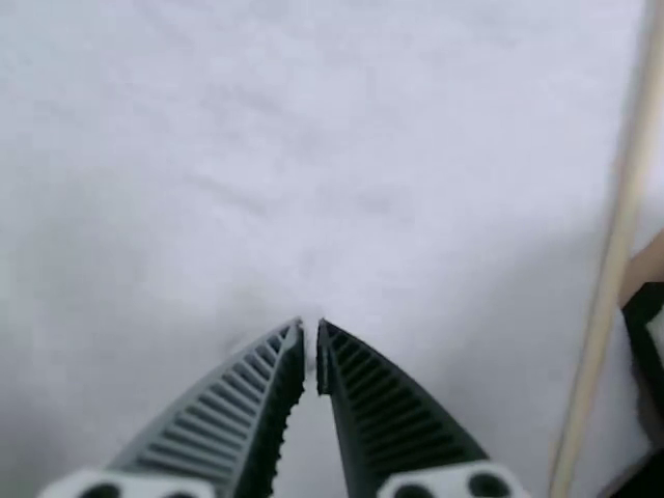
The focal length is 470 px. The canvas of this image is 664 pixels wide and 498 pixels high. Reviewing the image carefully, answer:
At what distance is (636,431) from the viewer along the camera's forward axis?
171mm

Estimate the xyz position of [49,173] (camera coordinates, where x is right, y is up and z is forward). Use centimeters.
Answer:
(-8.9, 2.4, 14.7)

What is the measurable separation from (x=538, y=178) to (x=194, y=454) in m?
0.120

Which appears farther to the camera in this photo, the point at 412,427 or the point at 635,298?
the point at 635,298

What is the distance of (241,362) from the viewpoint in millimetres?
108

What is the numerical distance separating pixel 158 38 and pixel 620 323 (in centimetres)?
16.9

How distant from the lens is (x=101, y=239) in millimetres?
154

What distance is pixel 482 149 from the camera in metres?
0.140

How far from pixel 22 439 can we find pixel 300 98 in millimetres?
172

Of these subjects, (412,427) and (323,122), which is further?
(323,122)

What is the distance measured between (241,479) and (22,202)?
0.123 meters

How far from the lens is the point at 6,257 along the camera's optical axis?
15.7 cm

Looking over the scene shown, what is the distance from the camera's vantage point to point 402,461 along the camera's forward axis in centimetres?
8.3

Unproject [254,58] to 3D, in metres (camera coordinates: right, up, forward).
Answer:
(-0.022, 0.054, 0.133)

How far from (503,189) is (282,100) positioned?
72 mm

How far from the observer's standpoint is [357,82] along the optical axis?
13.5cm

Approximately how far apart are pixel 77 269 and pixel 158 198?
39mm

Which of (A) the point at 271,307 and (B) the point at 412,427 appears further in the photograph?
(A) the point at 271,307

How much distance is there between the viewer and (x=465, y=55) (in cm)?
13.1

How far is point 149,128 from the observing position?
0.141 m

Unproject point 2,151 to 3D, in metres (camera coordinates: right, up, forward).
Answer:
(-0.102, 0.030, 0.145)
